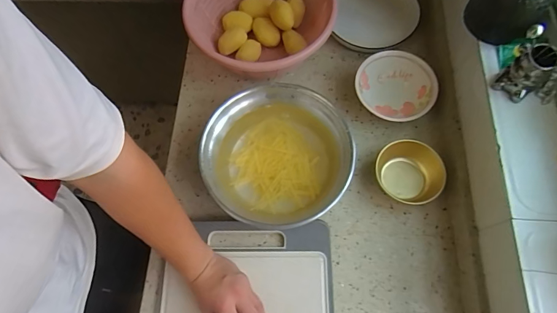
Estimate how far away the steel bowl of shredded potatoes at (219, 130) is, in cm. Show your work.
Endpoints: (198, 156), (355, 156)
True size ≈ 27.8 cm
Size in the image = 355 − 198 = 157 px
Focal length ≈ 350 px
Depth = focal length × true size ÷ size in the image = 350 × 27.8 ÷ 157 = 62.0 cm
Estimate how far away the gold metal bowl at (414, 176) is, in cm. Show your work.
Endpoints: (374, 171), (446, 171)
True size ≈ 12.8 cm
Size in the image = 446 − 374 = 72 px
Depth = focal length × true size ÷ size in the image = 350 × 12.8 ÷ 72 = 62.2 cm
